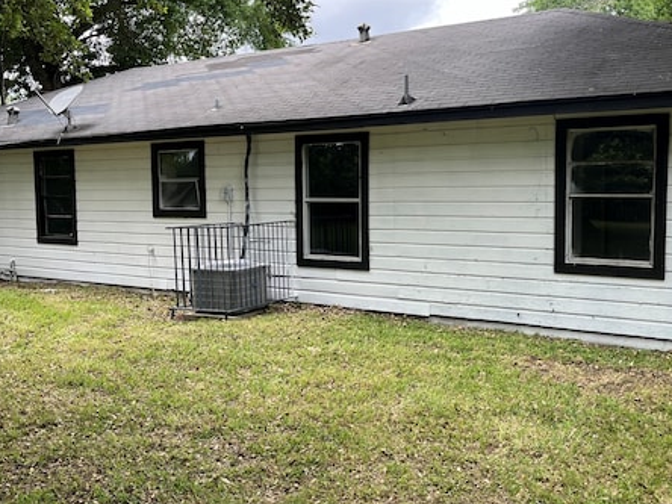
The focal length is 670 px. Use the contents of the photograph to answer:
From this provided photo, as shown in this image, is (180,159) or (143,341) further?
(180,159)

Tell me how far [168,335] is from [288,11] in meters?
3.62

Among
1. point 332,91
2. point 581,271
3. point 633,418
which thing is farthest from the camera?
point 332,91

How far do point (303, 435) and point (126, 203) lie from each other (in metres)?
6.92

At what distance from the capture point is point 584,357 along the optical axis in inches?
237

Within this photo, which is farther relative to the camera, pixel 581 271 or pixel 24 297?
pixel 24 297

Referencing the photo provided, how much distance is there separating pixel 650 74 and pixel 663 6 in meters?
6.05

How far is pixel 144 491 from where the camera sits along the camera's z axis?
3.54 metres

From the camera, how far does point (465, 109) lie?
671cm

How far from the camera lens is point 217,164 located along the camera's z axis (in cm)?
921

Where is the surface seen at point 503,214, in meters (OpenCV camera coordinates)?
(1.76, -0.40, 7.04)

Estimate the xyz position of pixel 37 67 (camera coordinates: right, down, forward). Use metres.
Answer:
(-9.91, -6.12, 22.11)

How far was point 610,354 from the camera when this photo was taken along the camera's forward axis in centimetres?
613

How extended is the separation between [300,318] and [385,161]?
208 cm

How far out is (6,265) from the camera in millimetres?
11823

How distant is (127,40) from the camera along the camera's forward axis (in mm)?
21900

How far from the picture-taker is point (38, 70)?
22189 millimetres

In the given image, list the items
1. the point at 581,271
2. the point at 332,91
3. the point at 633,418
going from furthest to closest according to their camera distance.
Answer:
1. the point at 332,91
2. the point at 581,271
3. the point at 633,418

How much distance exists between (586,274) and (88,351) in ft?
16.0

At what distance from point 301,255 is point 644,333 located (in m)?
4.10

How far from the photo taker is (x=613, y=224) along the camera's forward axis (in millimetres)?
6538

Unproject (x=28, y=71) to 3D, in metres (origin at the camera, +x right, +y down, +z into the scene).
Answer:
(-11.07, -6.47, 23.97)

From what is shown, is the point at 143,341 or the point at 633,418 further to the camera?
the point at 143,341
